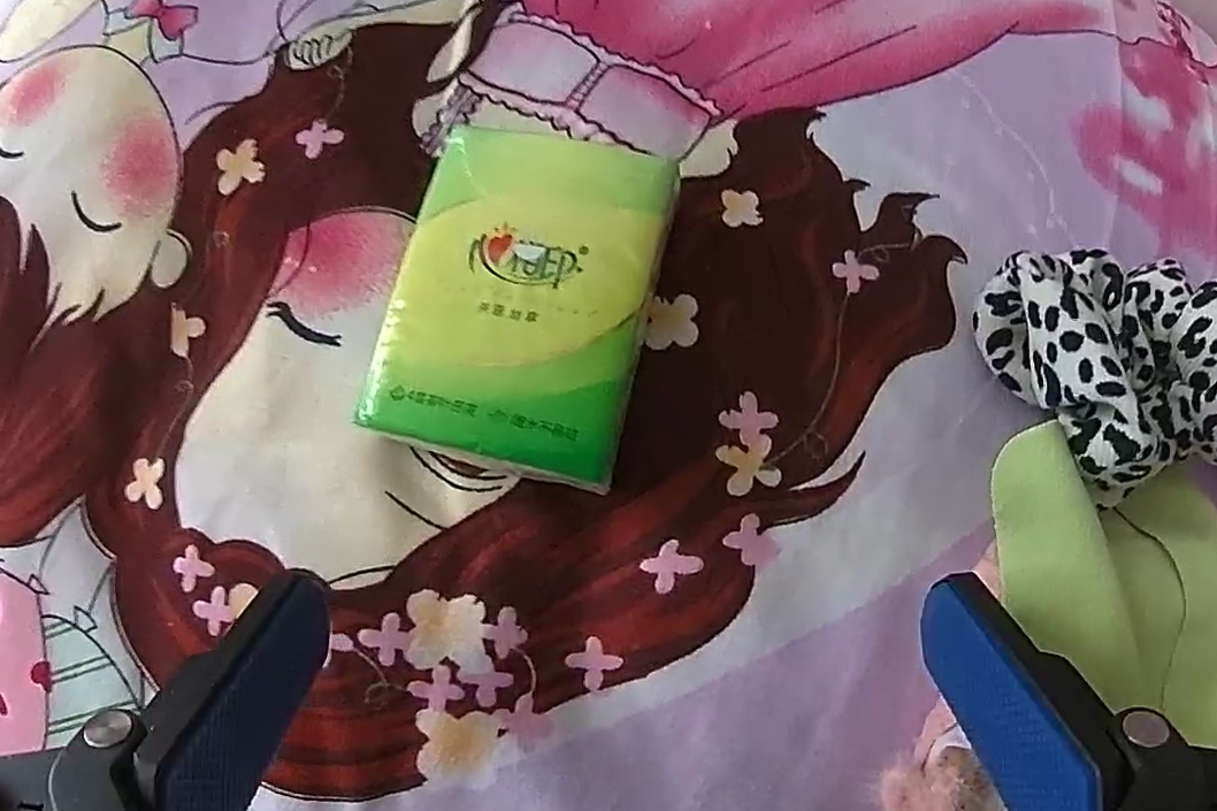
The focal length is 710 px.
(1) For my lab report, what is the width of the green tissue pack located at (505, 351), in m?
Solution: 0.05 metres
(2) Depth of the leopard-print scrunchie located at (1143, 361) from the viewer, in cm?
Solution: 12 centimetres
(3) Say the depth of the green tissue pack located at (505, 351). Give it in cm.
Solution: 12 centimetres
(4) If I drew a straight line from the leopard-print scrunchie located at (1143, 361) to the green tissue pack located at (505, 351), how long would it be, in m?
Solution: 0.13 metres
